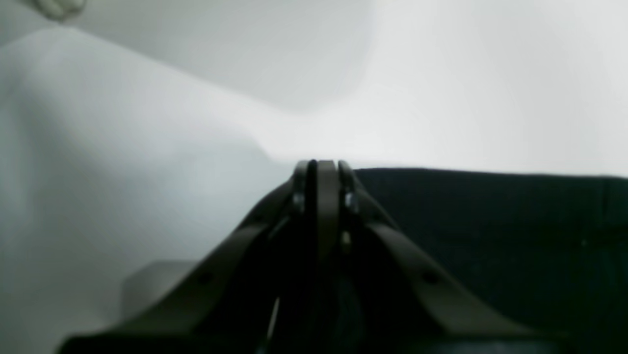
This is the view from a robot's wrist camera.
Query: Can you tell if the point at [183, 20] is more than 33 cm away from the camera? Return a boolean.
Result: False
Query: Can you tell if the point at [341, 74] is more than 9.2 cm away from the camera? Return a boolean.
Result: True
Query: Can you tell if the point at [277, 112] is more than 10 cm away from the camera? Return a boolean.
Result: True
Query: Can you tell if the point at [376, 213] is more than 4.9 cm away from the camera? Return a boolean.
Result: True
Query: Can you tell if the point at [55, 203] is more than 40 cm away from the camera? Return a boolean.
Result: False
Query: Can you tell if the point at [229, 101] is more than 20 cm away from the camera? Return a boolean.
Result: False
